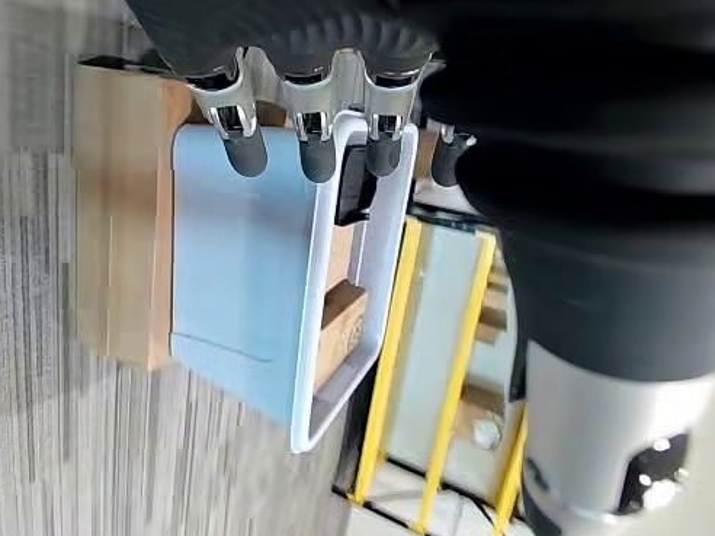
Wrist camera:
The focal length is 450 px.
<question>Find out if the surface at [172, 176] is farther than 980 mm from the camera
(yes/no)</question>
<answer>no</answer>
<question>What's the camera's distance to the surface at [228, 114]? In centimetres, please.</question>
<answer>13.8 cm</answer>
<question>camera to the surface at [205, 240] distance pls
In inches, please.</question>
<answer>24.8 in</answer>
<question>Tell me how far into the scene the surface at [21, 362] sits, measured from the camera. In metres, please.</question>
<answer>0.662 m</answer>
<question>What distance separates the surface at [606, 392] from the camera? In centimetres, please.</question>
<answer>6.4 cm</answer>
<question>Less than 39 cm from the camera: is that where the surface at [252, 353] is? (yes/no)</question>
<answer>no</answer>
